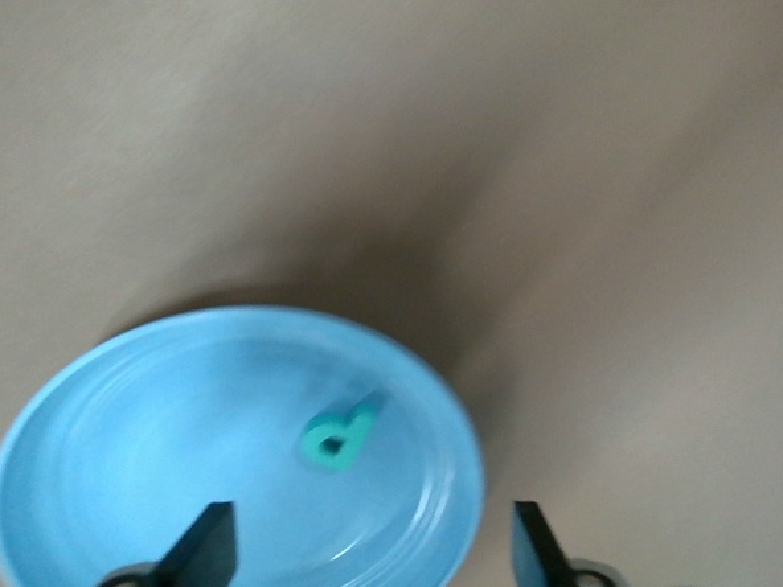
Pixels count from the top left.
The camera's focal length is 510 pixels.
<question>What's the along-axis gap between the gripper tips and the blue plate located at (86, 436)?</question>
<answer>4.1 cm</answer>
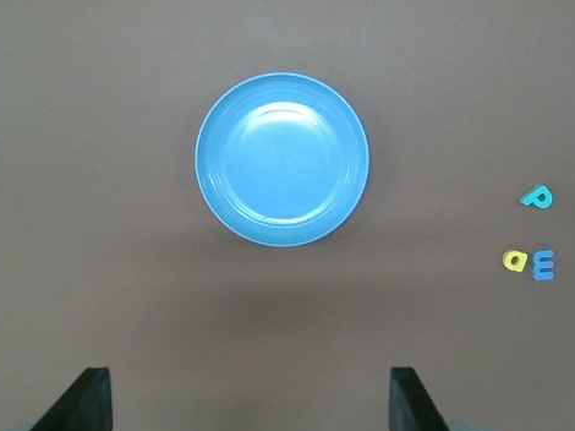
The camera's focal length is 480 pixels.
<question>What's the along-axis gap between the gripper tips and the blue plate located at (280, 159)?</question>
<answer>39.9 cm</answer>
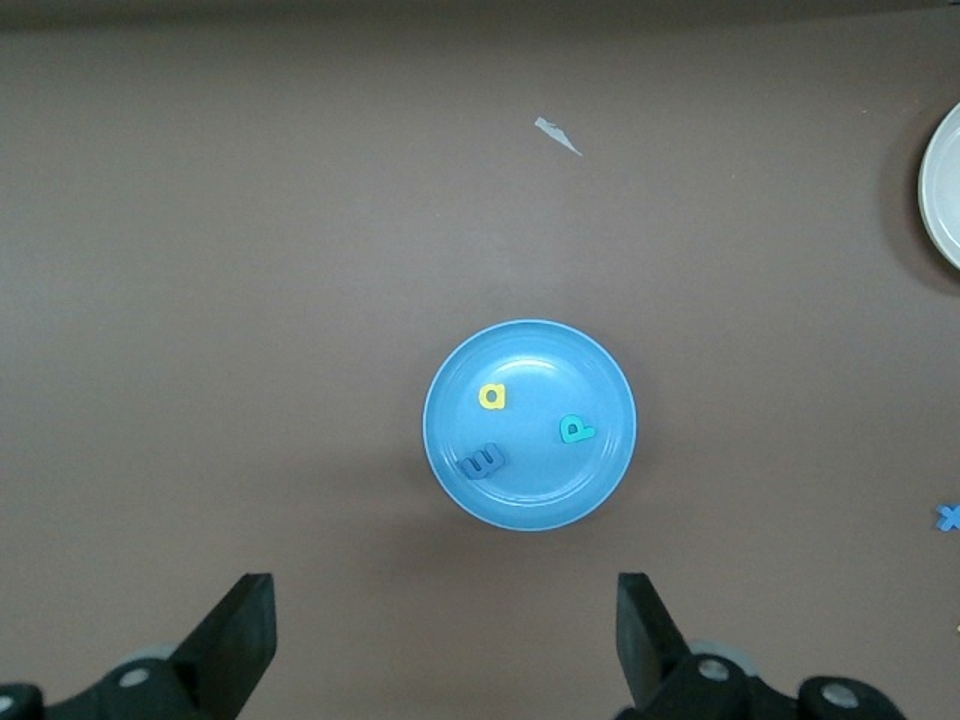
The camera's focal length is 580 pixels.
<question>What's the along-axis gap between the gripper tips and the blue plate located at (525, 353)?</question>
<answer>39.3 cm</answer>
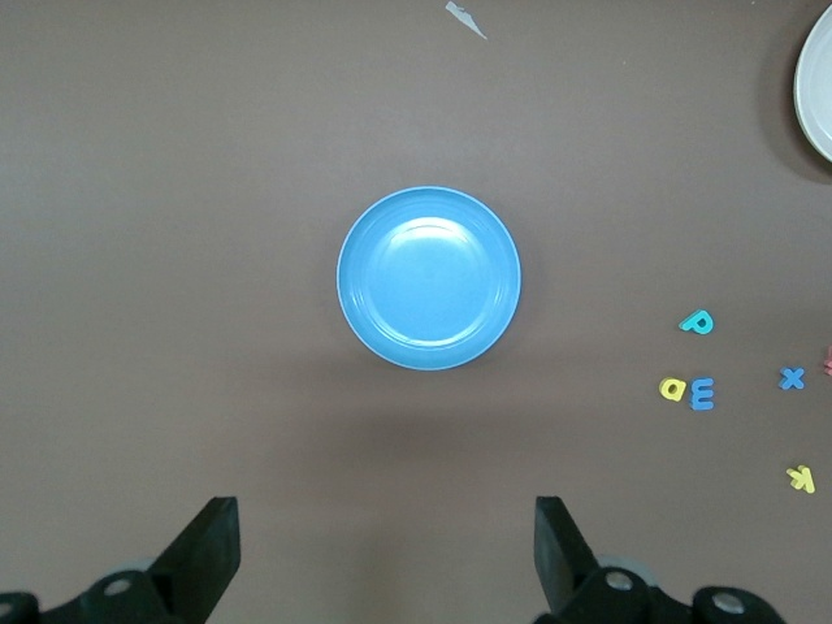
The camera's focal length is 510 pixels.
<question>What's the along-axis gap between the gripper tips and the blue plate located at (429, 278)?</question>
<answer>40.2 cm</answer>
